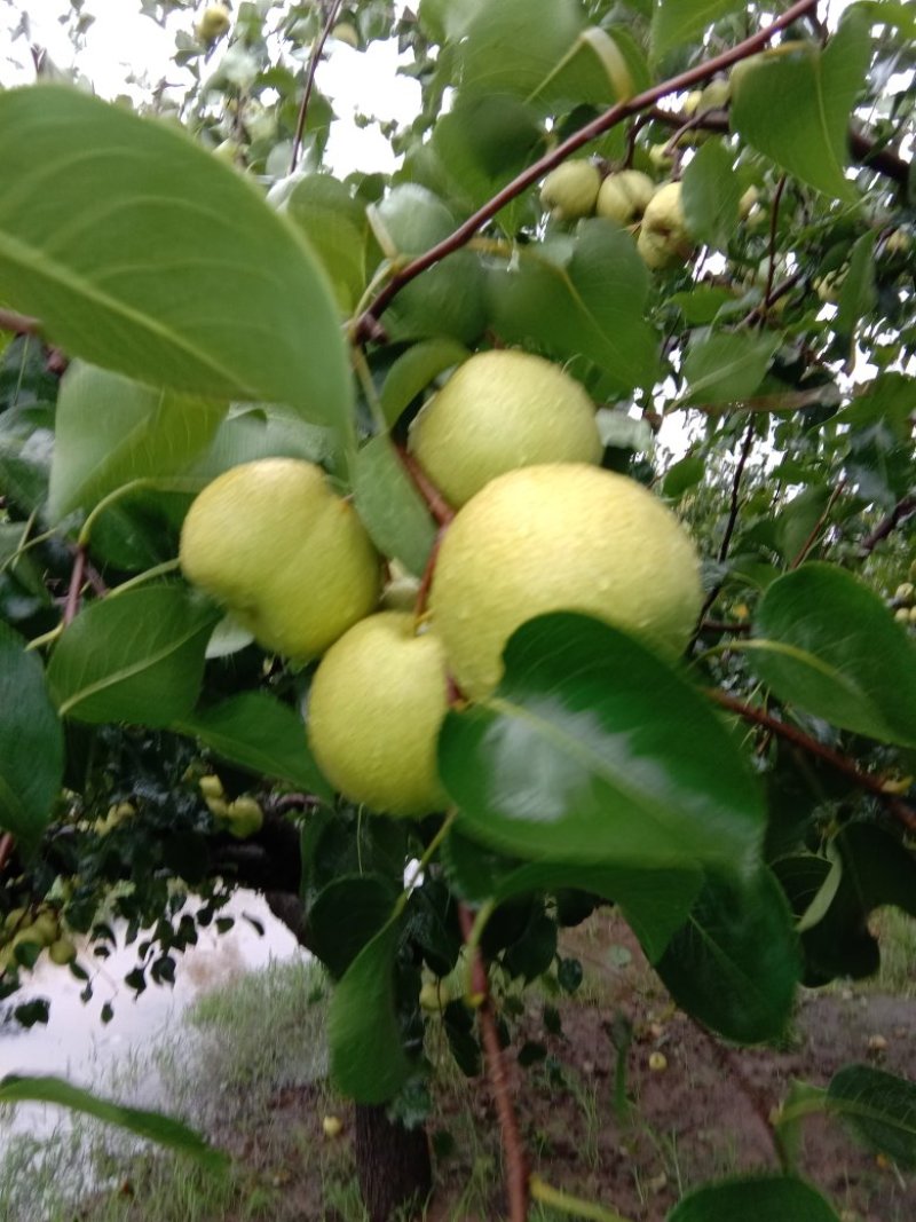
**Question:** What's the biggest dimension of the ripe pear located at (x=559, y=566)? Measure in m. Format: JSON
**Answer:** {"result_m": 0.067}

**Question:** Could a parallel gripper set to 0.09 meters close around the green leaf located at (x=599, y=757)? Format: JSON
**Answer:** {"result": true}

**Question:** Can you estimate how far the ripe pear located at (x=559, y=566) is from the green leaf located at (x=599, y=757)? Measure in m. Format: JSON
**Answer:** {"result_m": 0.054}

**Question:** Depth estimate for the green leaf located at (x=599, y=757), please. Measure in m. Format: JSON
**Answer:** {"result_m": 0.303}

